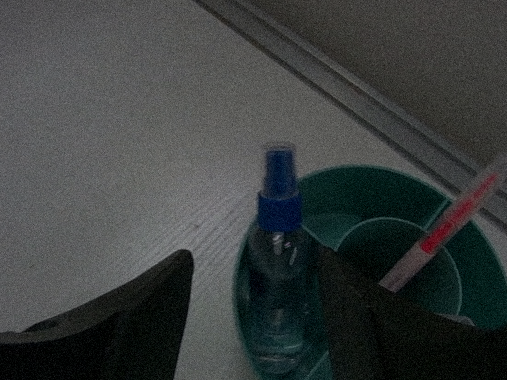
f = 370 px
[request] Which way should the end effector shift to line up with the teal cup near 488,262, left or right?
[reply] right
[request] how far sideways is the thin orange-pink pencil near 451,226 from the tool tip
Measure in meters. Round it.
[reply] 0.08 right
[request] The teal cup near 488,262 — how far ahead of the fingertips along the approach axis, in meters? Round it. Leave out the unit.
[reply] 0.02
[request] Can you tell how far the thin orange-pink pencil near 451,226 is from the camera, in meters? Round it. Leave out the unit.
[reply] 0.15
